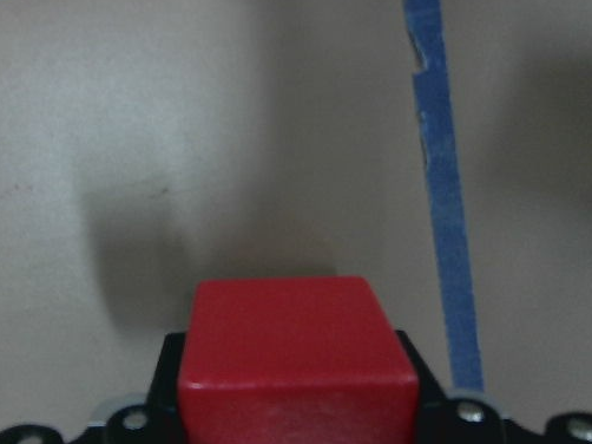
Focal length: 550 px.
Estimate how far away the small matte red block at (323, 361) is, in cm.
11.7
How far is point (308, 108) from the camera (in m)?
0.153
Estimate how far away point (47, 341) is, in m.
0.164
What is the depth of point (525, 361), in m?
0.175
